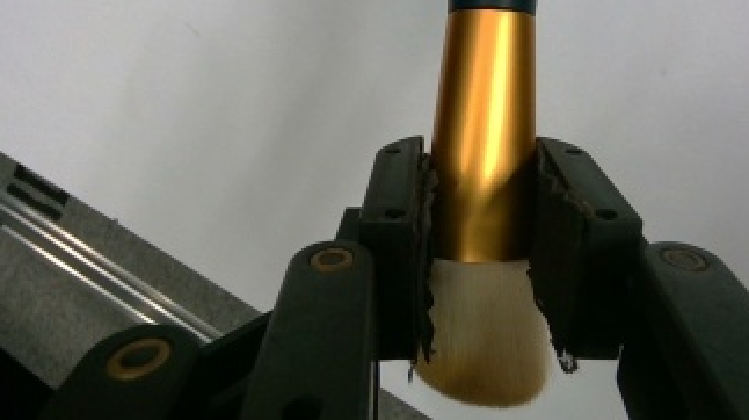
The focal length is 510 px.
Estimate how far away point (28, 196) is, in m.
1.007
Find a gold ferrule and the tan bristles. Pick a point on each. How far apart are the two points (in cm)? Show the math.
Gold ferrule: at (481, 140), depth ≈ 9.7 cm
Tan bristles: at (485, 344), depth ≈ 9.3 cm
Gap across the image ≈ 3.8 cm
Depth gap = 9.7 - 9.3 = 0.4 cm
Straight-line distance = √(gap across the image² + depth gap²) = √(3.8² + 0.4²) = 3.8 cm
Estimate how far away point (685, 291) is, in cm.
6.5
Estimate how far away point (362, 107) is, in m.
0.251
